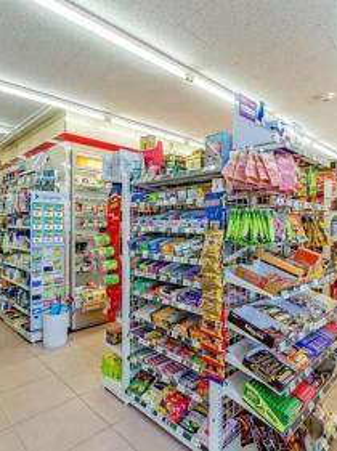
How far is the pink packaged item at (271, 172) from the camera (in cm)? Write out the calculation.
Edges: (265, 153), (278, 188)
Physical size ≈ 21.7 cm
Apparent size = √((278 − 265)² + (188 − 153)²) = 37 px
Focal length ≈ 310 px
Depth = focal length × physical size / apparent size = 310 × 21.7 / 37 = 181.8 cm
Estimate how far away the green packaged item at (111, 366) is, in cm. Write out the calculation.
Edges: (112, 352), (112, 379)
Physical size ≈ 25.2 cm
Apparent size = 379 − 352 = 27 px
Depth = focal length × physical size / apparent size = 310 × 25.2 / 27 = 289.3 cm
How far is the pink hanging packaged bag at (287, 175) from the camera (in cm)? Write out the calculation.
Edges: (284, 152), (291, 192)
Physical size ≈ 24.6 cm
Apparent size = √((291 − 284)² + (192 − 152)²) = 41 px
Depth = focal length × physical size / apparent size = 310 × 24.6 / 41 = 186.0 cm
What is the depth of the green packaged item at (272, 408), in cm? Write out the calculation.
Edges: (242, 392), (298, 416)
Physical size ≈ 33.4 cm
Apparent size = √((298 − 242)² + (416 − 392)²) = 61 px
Depth = focal length × physical size / apparent size = 310 × 33.4 / 61 = 169.7 cm
